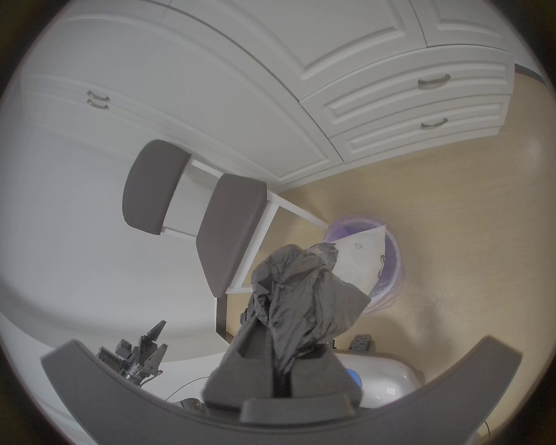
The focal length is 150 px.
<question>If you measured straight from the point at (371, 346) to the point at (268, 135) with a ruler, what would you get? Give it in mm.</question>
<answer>844 mm</answer>
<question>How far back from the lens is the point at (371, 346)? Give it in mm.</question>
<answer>377 mm</answer>
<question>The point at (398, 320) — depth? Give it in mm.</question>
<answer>398 mm</answer>
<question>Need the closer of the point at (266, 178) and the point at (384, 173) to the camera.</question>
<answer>the point at (384, 173)</answer>
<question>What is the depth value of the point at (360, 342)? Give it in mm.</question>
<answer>384 mm</answer>
